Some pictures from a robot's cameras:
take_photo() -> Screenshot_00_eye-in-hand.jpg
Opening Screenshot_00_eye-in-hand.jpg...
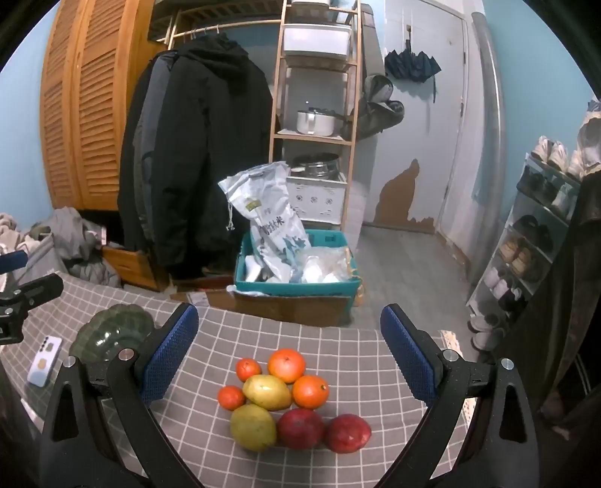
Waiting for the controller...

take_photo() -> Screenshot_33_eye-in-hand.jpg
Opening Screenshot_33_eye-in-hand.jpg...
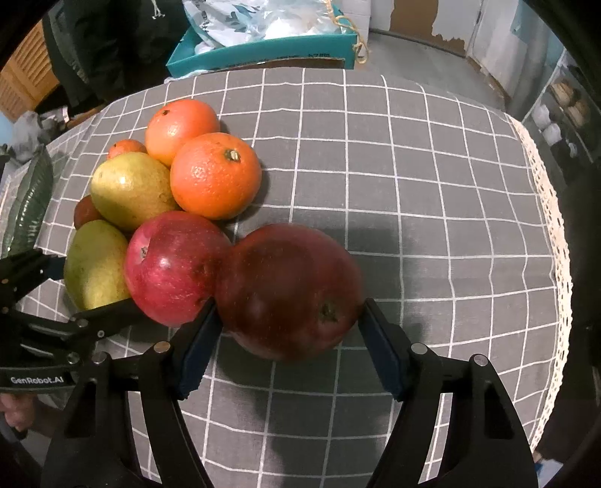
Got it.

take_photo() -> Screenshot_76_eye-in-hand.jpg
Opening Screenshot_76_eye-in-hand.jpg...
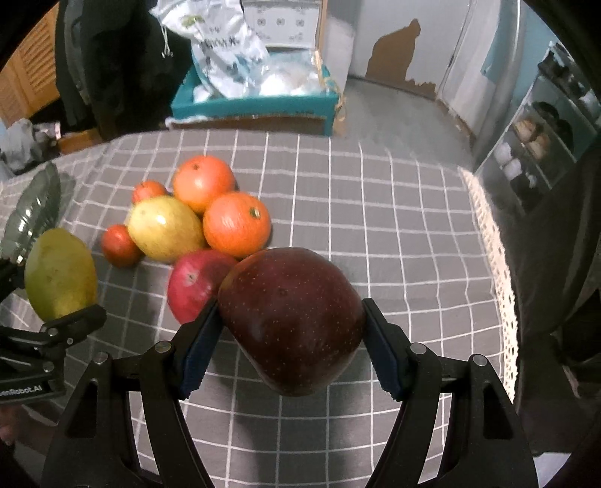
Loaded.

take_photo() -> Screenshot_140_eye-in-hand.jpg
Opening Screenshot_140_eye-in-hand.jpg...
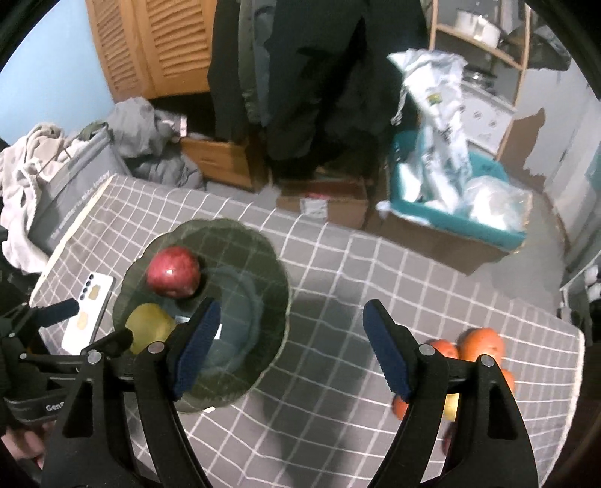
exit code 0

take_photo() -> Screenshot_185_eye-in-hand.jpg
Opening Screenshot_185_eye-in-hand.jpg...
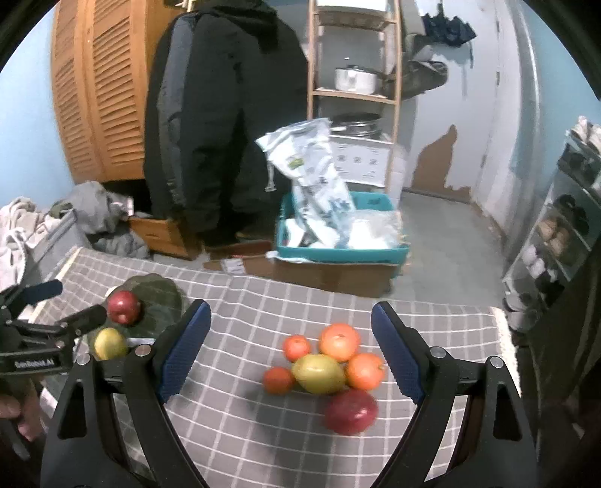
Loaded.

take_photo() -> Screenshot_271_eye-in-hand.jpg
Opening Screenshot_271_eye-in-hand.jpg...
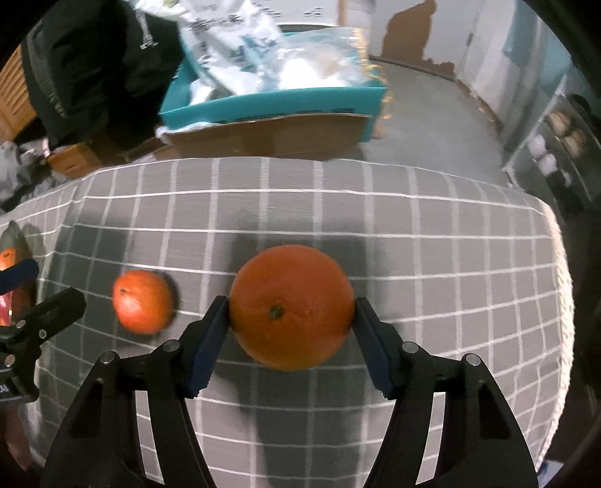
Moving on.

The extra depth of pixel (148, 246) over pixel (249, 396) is 4 cm.
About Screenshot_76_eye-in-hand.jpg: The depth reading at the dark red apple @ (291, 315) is 8 cm.
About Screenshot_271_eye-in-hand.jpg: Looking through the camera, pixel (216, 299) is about 11 cm away.
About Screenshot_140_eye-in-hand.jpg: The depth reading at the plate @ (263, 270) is 29 cm.
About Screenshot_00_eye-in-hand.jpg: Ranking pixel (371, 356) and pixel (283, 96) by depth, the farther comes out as pixel (283, 96).
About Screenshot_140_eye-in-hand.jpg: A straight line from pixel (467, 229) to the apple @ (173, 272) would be 51 cm long.
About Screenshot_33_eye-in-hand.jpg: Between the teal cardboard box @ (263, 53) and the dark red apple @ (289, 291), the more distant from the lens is the teal cardboard box.
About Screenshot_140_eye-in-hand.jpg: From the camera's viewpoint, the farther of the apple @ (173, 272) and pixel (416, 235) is pixel (416, 235).
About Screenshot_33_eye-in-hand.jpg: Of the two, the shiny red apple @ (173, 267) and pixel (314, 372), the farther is pixel (314, 372).
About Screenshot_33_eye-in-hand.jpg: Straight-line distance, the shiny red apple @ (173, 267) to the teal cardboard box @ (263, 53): 39 cm.
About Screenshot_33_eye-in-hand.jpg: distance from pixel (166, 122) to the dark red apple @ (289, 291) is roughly 16 cm
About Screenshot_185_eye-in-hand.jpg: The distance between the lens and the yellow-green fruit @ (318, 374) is 27 cm.
